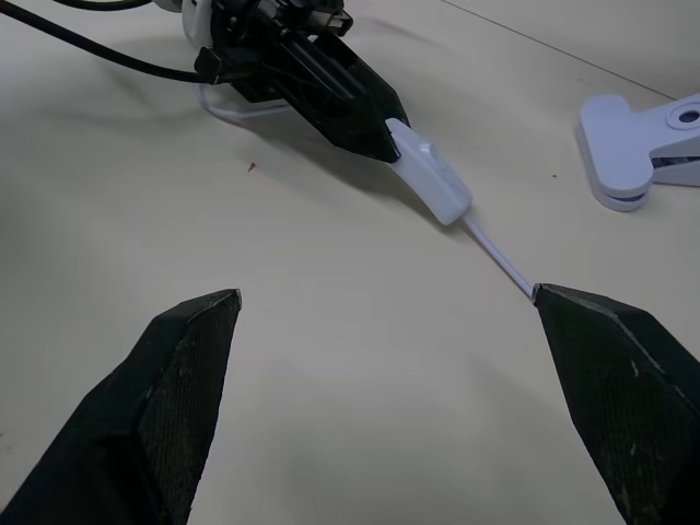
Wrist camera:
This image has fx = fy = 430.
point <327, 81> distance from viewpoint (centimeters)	20.1
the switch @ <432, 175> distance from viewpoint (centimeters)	20.2
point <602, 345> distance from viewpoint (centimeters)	7.6
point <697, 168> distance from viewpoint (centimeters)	23.0
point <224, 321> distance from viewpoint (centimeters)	9.4
